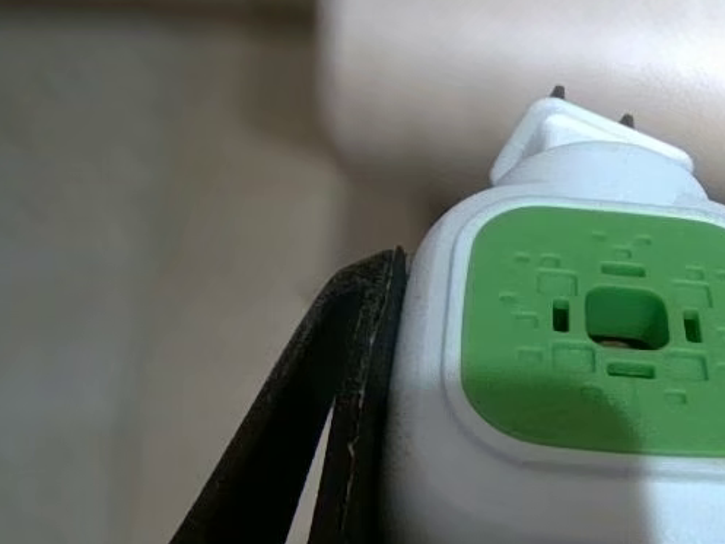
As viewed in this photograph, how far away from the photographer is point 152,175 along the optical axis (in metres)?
1.098

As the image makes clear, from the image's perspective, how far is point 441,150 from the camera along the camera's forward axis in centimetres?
30.0

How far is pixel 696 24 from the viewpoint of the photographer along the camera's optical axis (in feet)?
0.938

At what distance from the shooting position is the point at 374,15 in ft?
0.985

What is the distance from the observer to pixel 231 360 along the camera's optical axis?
103.8cm

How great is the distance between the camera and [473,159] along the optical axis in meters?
0.298

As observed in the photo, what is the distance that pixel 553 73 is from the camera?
289 millimetres

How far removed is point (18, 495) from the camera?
1.053 meters

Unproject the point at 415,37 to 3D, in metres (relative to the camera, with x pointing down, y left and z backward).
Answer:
(-0.072, -0.017, -0.297)

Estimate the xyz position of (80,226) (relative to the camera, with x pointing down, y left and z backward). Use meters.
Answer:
(-0.047, 0.298, -1.096)

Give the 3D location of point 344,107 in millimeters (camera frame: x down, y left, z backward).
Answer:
(-50, 4, -300)

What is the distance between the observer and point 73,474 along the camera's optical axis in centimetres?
104.9
